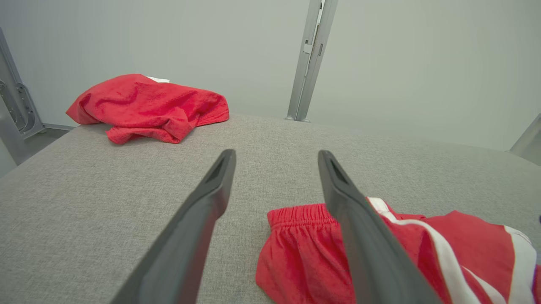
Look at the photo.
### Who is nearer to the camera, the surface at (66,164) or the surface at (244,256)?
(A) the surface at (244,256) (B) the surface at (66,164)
A

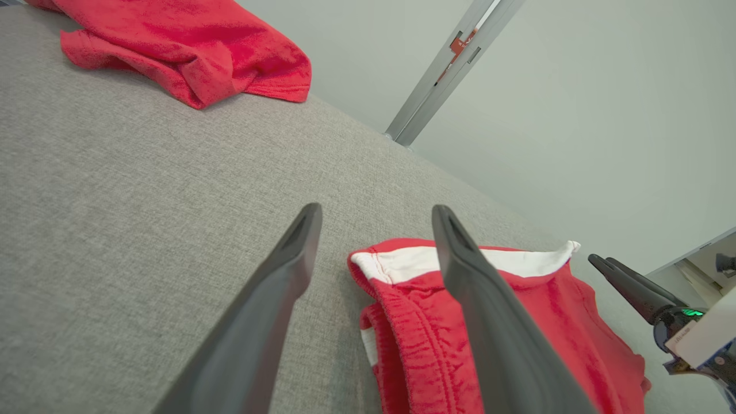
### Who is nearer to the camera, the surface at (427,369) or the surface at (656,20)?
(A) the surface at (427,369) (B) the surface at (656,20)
A

